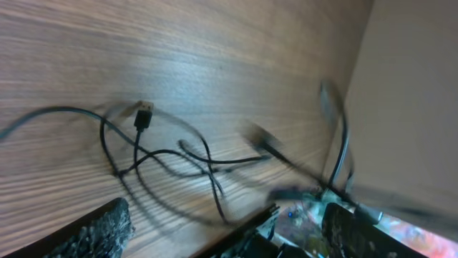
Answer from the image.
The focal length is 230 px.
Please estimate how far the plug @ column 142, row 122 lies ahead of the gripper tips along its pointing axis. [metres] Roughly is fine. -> 0.16 m
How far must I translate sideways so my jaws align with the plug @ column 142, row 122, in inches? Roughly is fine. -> left 4 in
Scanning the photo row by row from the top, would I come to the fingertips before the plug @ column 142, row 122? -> no
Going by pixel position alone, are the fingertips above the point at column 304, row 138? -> no
